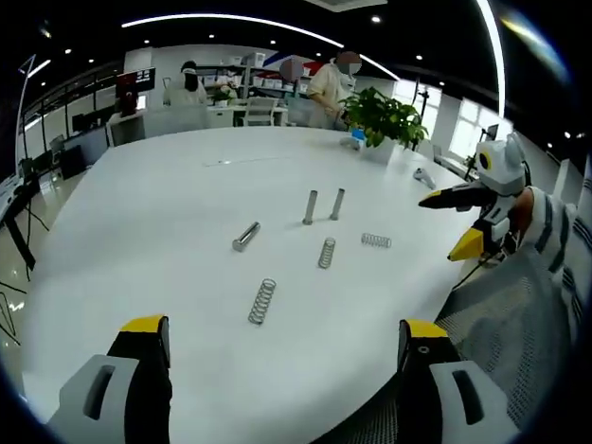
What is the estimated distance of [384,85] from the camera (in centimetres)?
453.4

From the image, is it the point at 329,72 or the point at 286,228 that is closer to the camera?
the point at 286,228

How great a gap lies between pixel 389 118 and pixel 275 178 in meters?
0.556

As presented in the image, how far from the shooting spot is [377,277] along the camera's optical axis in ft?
0.841

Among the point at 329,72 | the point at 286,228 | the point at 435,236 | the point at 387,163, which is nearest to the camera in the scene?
the point at 286,228

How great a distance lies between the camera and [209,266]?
22.9cm

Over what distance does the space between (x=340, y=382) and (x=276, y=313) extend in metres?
0.099

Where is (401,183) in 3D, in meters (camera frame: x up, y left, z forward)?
(0.140, -0.374, 0.634)

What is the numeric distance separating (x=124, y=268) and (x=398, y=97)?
6.335 meters

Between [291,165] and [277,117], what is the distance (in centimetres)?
300.1

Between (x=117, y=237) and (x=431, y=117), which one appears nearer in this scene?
(x=117, y=237)

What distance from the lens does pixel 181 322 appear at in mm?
160

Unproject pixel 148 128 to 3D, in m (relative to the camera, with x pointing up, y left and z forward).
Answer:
(0.559, 0.850, 0.836)

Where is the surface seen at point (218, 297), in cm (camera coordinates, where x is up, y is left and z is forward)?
(-8.2, 8.4, 19.6)

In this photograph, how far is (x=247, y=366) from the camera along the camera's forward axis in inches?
5.53

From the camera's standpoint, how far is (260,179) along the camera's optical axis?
46.0cm

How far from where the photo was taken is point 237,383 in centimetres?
12.5

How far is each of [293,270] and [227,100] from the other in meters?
3.919

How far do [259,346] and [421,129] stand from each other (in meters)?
0.935

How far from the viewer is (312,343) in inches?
6.72

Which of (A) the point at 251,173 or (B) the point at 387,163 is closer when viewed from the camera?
(A) the point at 251,173

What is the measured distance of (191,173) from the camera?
44.4 centimetres

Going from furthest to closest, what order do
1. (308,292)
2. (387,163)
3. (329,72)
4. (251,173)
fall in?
(329,72) > (387,163) > (251,173) > (308,292)
